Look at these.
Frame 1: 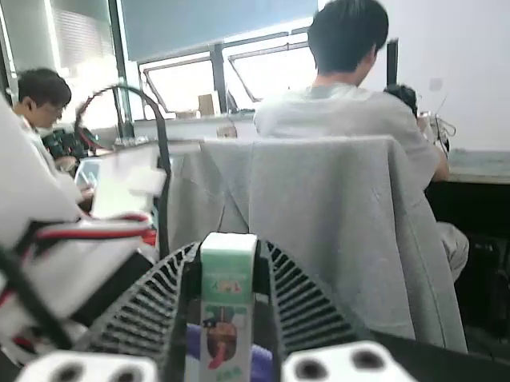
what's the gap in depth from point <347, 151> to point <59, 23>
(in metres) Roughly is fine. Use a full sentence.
Relative to point <347, 151>, point <59, 23> is further back by 2.0 m.
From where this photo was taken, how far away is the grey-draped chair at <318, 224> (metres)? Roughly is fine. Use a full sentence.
From the viewpoint of this photo, the grey-draped chair at <318, 224> is 0.6 m away.
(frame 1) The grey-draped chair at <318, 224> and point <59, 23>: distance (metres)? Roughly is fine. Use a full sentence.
The 3D distance between the grey-draped chair at <318, 224> and point <59, 23> comes to 2.8 m.
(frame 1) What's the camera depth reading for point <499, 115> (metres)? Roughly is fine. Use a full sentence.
The distance from the camera to point <499, 115> is 1.5 m.
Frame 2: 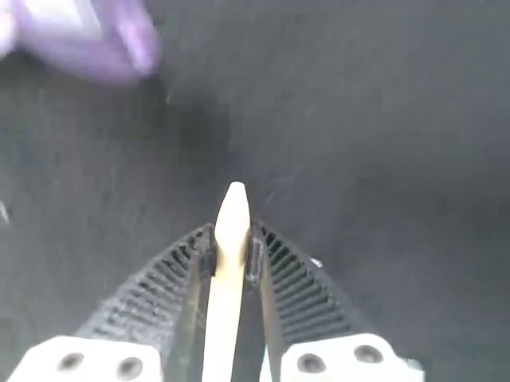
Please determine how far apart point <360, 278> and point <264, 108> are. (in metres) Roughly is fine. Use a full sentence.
The segment joining point <360, 278> and point <264, 108> has a length of 0.1 m.
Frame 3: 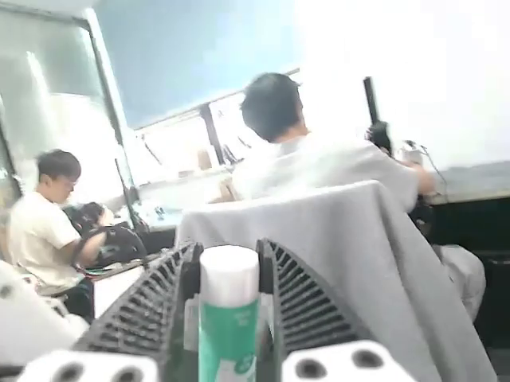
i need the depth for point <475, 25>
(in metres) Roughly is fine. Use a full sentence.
Point <475, 25> is at a depth of 1.5 m.
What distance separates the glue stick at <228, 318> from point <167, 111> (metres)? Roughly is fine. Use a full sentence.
Measured in 3D, the distance from the glue stick at <228, 318> to point <167, 111> is 2.7 m.
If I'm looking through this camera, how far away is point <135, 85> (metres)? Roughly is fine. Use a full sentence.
From where the picture was taken, point <135, 85> is about 2.8 m away.
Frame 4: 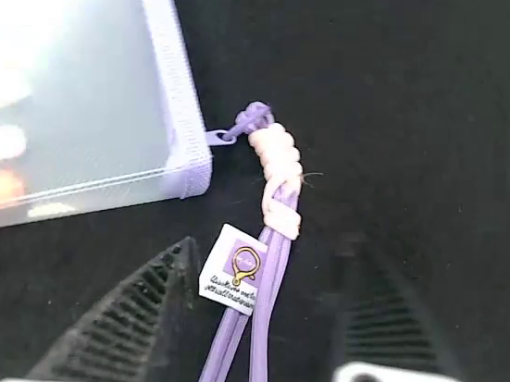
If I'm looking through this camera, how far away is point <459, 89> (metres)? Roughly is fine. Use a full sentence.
The estimated depth of point <459, 89> from the camera is 0.2 m.
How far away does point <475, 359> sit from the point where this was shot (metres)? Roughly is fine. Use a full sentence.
The range from the camera to point <475, 359> is 0.2 m.
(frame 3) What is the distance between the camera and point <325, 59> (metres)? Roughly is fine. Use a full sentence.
In camera coordinates, point <325, 59> has a depth of 1.9 m.
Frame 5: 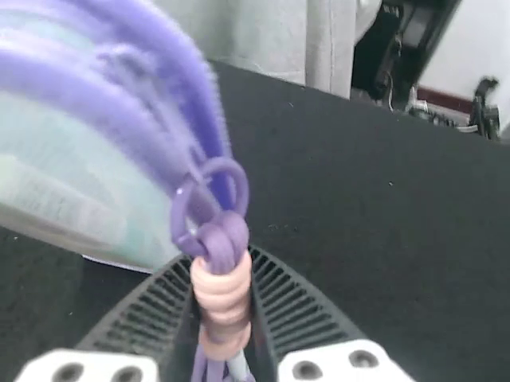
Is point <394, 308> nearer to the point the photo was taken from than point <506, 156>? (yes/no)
Yes.
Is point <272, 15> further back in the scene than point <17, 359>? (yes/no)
Yes.
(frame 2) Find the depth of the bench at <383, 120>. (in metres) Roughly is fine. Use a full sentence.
The picture puts the bench at <383, 120> at a depth of 0.2 m.
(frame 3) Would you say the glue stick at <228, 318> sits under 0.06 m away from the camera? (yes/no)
No.
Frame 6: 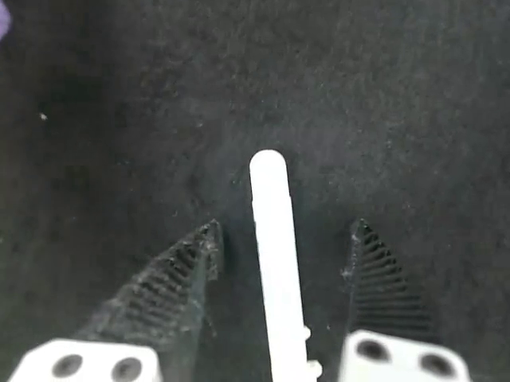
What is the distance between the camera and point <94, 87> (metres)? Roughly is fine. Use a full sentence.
In this image, the depth of point <94, 87> is roughly 0.1 m.
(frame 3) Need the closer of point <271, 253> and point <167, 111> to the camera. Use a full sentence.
Point <271, 253> and point <167, 111> differ in depth, and the closer of them is point <271, 253>.
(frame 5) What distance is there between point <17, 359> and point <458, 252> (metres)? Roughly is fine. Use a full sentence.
The vector from point <17, 359> to point <458, 252> has a length of 0.3 m.
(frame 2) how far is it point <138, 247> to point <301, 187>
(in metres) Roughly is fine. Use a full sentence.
The segment joining point <138, 247> and point <301, 187> has a length of 0.1 m.
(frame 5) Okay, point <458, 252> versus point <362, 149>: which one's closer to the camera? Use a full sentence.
From the camera's viewpoint, the closer of point <458, 252> and point <362, 149> is point <458, 252>.
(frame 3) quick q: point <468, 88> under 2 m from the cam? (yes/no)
Yes.
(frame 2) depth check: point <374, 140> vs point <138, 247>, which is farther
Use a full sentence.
Given point <374, 140> and point <138, 247>, the farther one from the lens is point <138, 247>.
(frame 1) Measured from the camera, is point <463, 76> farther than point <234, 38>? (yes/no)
No.
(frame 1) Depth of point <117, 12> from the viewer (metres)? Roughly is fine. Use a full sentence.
The depth of point <117, 12> is 2.7 m.
